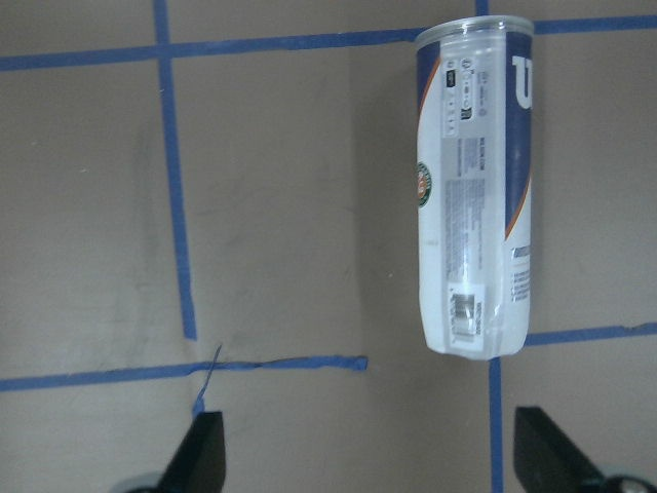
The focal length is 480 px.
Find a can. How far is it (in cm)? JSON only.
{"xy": [475, 59], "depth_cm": 28.6}
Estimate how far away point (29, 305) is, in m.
0.360
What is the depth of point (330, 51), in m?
0.348
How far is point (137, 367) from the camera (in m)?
0.369
